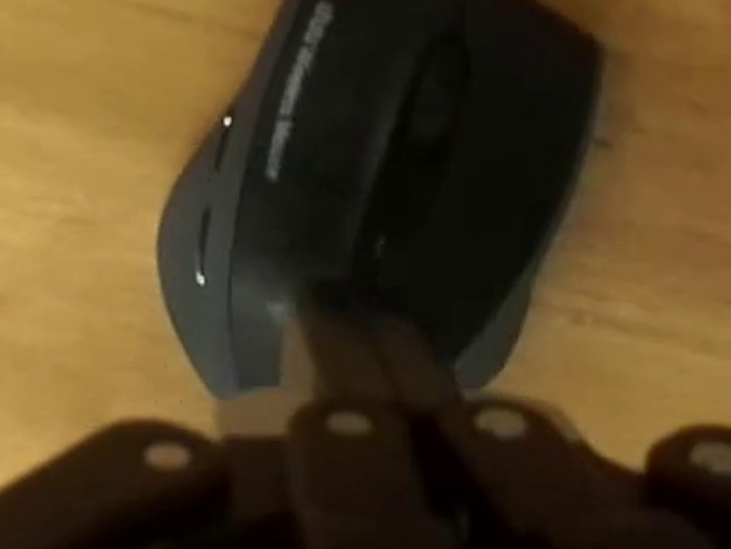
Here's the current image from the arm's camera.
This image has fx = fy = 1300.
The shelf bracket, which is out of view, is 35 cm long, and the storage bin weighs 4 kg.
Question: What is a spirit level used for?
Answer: A spirit level is used to check whether a surface is perfectly horizontal or vertical.

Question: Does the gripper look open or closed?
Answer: The gripper looks closed or nearly closed, with its fingertips close together.

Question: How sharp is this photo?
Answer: The photo is rather soft and blurry, especially around the gripper's fingers.

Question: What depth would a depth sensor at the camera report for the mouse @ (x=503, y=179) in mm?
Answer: The mouse @ (x=503, y=179) sits about 216 millimetres away.

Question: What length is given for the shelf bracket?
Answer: 35 cm

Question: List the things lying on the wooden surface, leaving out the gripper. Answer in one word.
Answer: Mouse

